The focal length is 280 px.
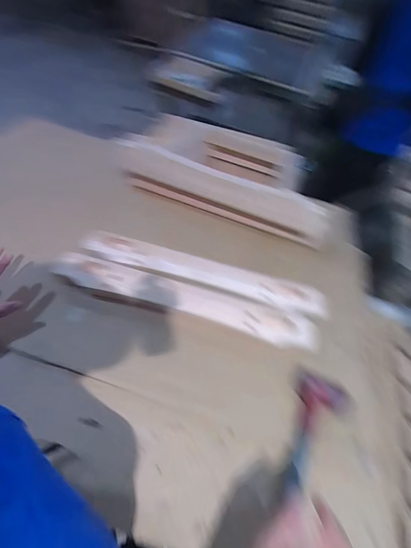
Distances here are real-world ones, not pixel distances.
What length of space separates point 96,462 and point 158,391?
12.1cm

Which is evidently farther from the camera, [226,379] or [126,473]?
[226,379]

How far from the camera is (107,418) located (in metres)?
0.415

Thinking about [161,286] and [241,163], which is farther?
[241,163]

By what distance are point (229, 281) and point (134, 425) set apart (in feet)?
0.952

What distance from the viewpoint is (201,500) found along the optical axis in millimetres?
372

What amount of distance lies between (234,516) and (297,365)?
0.753ft

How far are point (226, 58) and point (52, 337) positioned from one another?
7.693ft

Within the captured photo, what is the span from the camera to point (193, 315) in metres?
0.500

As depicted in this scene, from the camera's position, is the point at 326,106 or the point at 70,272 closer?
the point at 70,272

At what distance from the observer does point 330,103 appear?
2295 millimetres

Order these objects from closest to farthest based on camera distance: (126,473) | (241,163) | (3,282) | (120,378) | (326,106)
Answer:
(126,473)
(120,378)
(3,282)
(241,163)
(326,106)

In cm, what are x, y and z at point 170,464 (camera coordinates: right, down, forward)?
(-5.0, 26.8, 39.1)

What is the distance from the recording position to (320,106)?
2271 mm

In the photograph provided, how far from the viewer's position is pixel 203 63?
173.0cm

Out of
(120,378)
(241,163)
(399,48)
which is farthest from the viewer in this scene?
(399,48)

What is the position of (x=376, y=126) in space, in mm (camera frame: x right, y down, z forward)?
(755, -651, 1224)

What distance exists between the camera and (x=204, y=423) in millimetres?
428

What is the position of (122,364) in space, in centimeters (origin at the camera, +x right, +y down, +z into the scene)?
(-13.5, 14.8, 45.3)

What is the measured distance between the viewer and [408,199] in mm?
797

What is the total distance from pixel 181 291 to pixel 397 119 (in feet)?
4.178

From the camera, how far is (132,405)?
1.407ft

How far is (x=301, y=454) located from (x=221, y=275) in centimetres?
31.3
